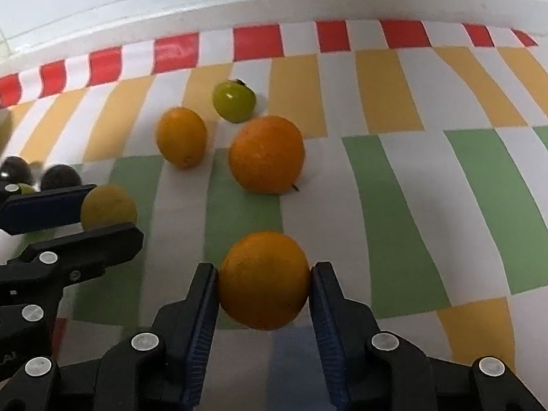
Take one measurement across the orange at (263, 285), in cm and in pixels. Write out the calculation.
Real size ≈ 3.2 cm
Endpoints: (263, 232), (263, 329)
Size in pixels = 329 - 232 = 97 px
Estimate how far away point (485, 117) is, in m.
0.218
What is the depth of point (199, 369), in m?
0.077
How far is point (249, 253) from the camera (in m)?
0.114
